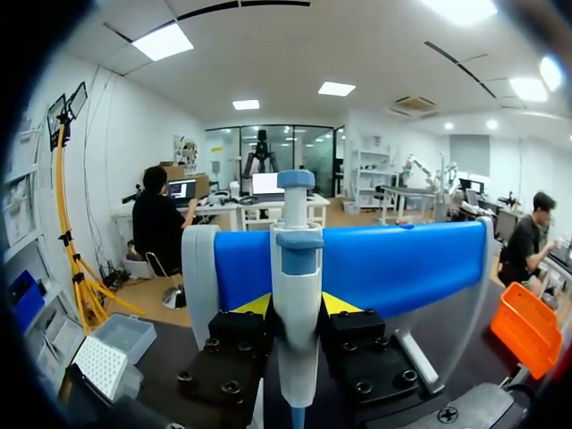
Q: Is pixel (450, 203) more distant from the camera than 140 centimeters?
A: yes
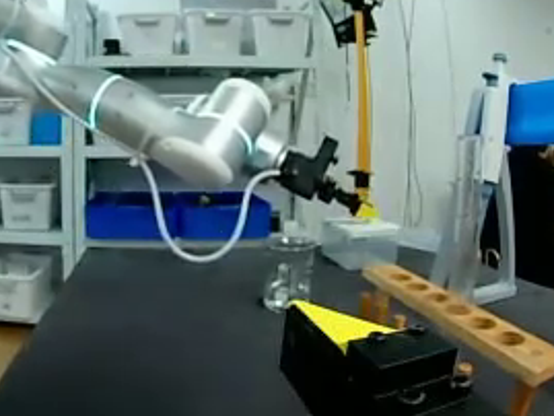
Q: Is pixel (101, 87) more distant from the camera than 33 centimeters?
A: yes
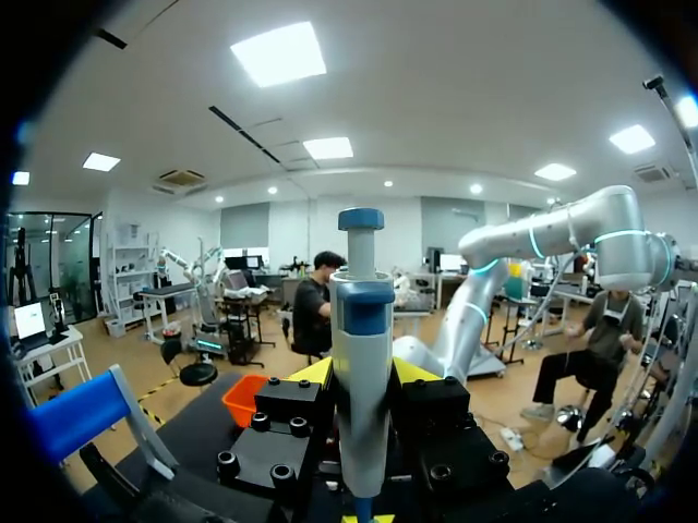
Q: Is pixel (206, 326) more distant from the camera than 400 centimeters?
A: no
